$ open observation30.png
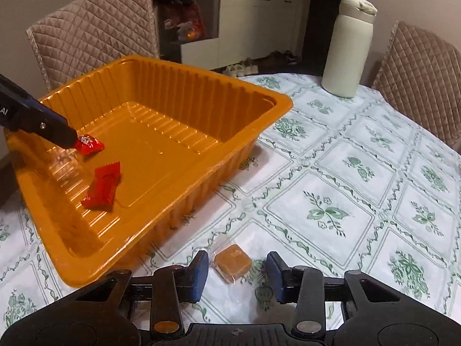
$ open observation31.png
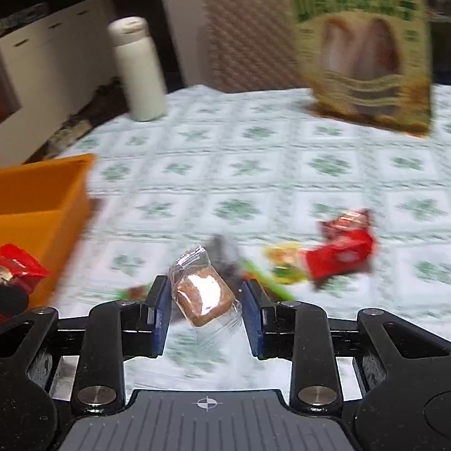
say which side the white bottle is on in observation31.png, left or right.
left
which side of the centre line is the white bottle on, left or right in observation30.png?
right
